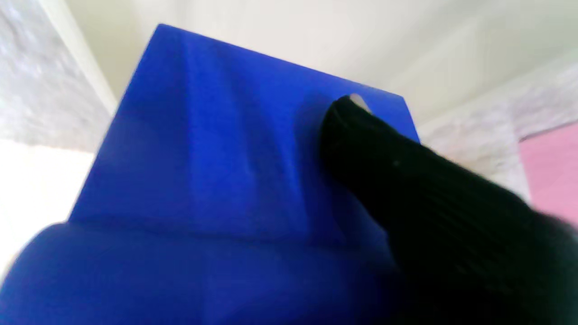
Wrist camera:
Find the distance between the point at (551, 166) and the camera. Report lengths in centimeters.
26.0 cm
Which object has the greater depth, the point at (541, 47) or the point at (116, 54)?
the point at (116, 54)
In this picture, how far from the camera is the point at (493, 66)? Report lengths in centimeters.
16.8 cm
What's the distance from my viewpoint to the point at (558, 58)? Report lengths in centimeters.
15.6 cm
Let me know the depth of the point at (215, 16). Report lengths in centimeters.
14.8 cm
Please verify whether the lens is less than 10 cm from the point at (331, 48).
no
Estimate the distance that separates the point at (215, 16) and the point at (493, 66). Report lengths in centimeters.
18.8 cm
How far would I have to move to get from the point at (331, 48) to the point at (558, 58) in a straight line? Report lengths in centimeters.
14.7 cm
